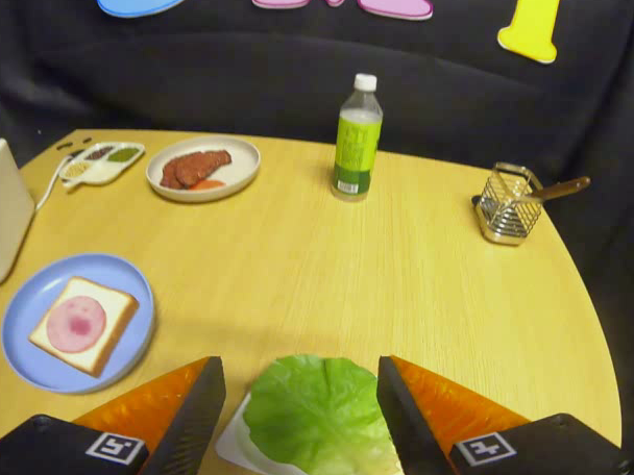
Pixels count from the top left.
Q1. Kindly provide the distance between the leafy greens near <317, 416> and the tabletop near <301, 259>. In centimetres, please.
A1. 22.3 centimetres

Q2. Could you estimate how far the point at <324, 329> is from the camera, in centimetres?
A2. 33.8 centimetres

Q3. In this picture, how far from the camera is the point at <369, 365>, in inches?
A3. 12.0 inches

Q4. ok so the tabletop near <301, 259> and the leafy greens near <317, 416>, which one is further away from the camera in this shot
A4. the tabletop

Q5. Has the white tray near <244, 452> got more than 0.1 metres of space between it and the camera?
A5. yes

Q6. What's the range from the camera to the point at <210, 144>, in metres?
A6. 0.624 metres

